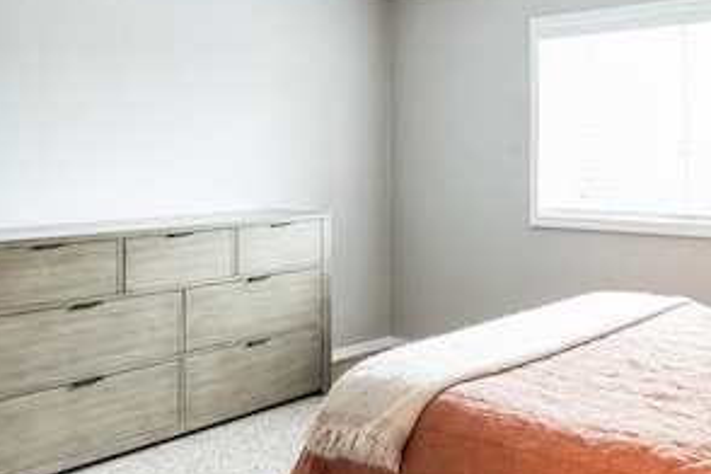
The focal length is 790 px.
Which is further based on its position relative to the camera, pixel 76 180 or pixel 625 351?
pixel 76 180

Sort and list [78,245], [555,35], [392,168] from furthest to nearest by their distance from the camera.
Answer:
1. [392,168]
2. [555,35]
3. [78,245]

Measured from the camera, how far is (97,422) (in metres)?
3.56

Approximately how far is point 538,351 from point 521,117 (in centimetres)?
242

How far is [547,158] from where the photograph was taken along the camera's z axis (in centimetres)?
438

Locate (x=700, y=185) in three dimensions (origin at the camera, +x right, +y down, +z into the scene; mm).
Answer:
(1729, -255, 3714)

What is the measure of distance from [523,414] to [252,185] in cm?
301

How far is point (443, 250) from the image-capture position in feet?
16.1

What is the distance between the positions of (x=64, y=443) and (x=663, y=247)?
2.79 metres

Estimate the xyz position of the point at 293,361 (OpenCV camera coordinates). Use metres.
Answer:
(-0.28, 0.62, 4.22)

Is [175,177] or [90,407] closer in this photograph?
[90,407]

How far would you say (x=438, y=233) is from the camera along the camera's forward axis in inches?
194

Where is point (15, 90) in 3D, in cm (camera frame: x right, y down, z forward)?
(-144, -66, 379)

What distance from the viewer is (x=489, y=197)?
4.62 meters

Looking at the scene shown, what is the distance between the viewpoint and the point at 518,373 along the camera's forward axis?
2129mm

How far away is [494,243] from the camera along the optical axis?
4619mm

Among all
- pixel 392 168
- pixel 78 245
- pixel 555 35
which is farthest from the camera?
pixel 392 168

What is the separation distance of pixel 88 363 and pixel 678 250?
8.86 ft

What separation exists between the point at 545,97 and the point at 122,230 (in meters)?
2.29

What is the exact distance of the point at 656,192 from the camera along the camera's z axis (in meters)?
3.91

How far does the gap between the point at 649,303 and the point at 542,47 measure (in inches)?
76.8

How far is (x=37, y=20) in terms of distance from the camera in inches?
150

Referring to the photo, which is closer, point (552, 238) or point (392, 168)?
point (552, 238)
